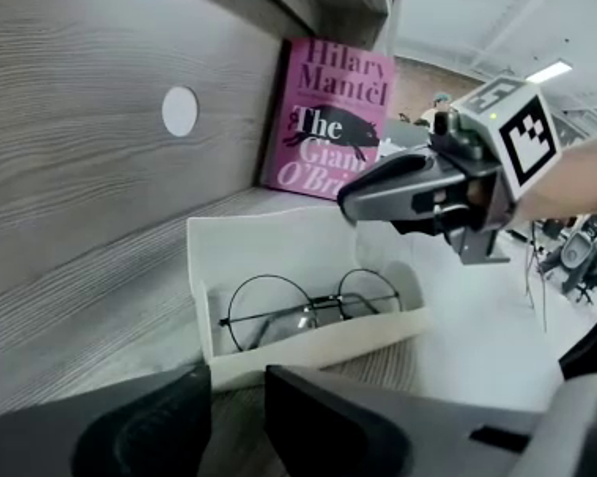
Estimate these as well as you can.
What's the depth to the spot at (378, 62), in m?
~0.337 meters
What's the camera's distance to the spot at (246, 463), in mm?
~80 millimeters
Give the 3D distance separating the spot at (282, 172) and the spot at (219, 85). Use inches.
~6.9 inches
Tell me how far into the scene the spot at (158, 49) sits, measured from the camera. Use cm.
~14.7 centimeters
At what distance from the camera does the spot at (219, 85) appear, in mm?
~235 millimeters
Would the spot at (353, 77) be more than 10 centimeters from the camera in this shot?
yes
